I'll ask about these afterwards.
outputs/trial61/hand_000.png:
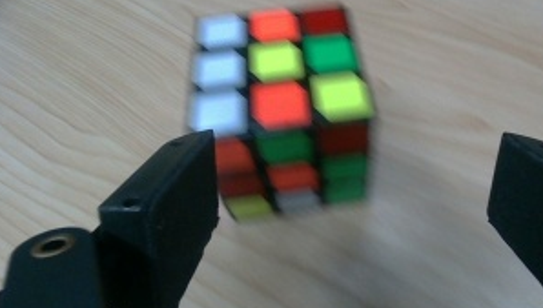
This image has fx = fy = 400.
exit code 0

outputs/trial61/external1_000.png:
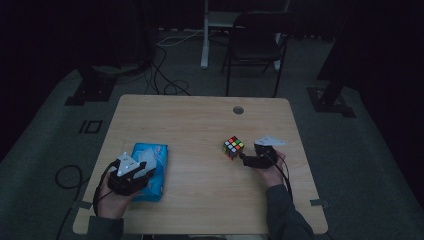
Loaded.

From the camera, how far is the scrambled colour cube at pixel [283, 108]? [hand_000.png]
about 0.117 m
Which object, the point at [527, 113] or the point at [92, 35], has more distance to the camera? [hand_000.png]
the point at [92, 35]
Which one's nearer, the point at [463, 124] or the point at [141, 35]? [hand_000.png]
the point at [463, 124]
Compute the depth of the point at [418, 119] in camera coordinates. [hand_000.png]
about 0.175 m
